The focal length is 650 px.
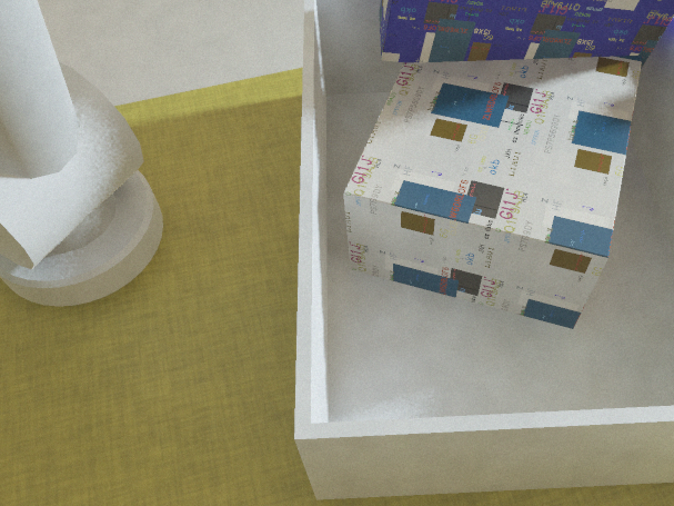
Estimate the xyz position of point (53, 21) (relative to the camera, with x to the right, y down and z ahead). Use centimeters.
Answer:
(-83.3, -68.0, 199.9)

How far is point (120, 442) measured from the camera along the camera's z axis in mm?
462

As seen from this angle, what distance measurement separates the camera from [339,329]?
498mm

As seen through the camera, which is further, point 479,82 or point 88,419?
point 479,82

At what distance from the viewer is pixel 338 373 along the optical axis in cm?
47.7

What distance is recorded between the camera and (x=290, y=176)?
597 millimetres

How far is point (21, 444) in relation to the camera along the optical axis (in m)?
0.467

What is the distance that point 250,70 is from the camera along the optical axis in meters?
1.819

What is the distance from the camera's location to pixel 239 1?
200.4cm

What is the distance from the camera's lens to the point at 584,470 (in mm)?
389

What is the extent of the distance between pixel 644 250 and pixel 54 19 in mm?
1962

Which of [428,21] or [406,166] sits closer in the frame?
[406,166]

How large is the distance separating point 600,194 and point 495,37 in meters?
0.153

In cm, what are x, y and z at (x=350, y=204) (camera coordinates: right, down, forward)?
(1.0, -3.4, 45.9)

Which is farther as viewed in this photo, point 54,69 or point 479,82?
point 479,82

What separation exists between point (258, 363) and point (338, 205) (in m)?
0.160

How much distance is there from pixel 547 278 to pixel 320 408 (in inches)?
7.18
